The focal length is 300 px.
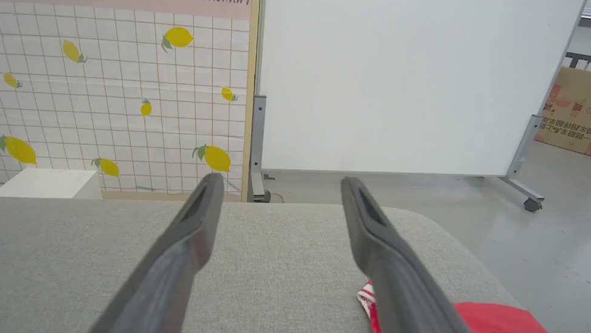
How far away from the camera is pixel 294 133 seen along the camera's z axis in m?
1.117

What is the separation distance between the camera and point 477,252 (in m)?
1.034

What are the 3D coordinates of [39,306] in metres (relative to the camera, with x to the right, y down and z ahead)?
(-0.235, 0.130, 0.254)

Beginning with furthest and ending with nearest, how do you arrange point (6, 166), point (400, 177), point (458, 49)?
point (400, 177), point (458, 49), point (6, 166)

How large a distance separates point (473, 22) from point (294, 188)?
0.863m

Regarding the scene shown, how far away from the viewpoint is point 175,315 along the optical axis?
6.6cm

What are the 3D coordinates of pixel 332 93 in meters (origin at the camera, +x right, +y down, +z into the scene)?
(0.133, -0.260, 1.073)

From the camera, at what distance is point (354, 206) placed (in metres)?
0.097

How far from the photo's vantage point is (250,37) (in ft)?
2.582

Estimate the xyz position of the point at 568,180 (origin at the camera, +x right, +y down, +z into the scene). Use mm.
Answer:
(1430, 72, 1634)

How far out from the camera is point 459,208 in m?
1.254

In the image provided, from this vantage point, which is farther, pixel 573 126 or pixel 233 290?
pixel 573 126

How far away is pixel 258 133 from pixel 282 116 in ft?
0.358

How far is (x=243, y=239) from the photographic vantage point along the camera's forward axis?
38.9cm

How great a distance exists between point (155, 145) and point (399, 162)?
93.6 cm

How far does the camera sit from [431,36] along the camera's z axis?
1.043 metres

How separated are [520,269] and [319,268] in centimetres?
93.7

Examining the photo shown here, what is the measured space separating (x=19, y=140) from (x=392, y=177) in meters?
1.353

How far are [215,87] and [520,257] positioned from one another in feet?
3.676

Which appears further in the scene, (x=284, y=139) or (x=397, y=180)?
(x=397, y=180)

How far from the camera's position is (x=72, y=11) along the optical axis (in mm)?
677

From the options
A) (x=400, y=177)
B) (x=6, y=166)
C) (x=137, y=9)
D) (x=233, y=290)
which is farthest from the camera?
(x=400, y=177)

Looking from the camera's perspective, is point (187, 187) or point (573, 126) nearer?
point (187, 187)
